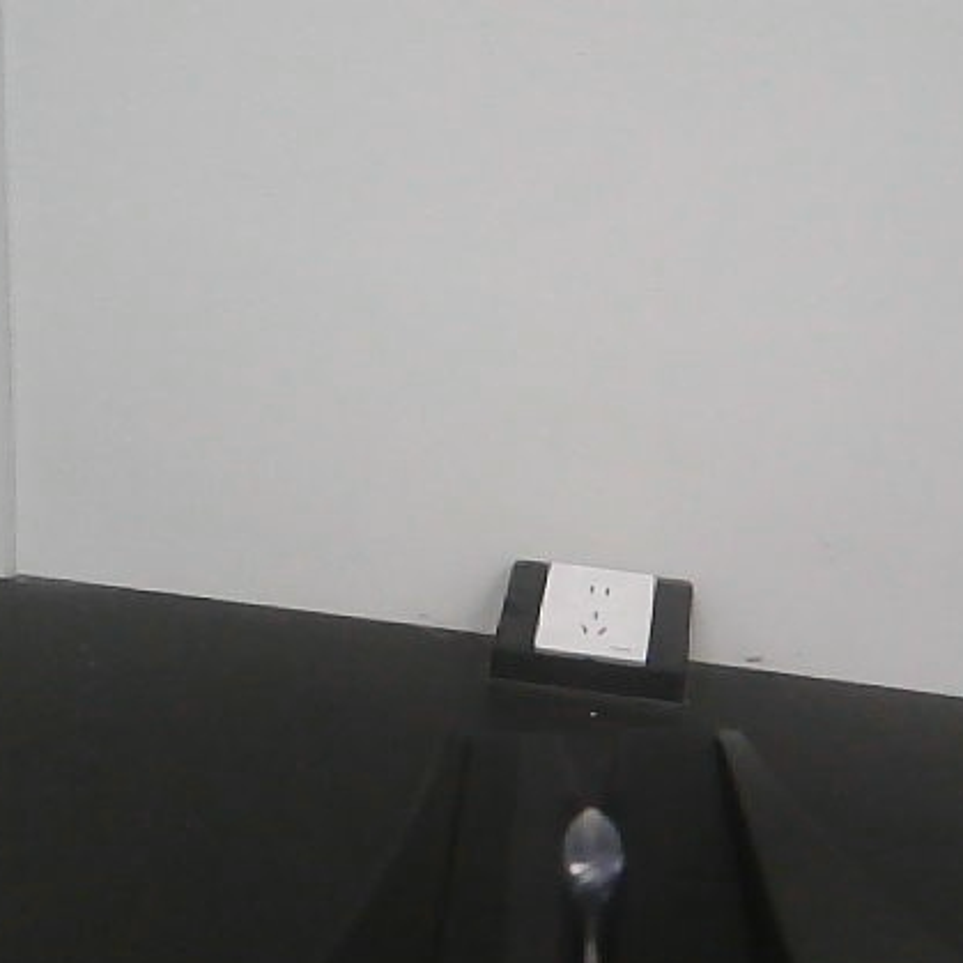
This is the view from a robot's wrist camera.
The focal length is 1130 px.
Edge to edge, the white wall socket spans 8.5 cm.
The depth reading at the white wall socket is 87.6 cm.
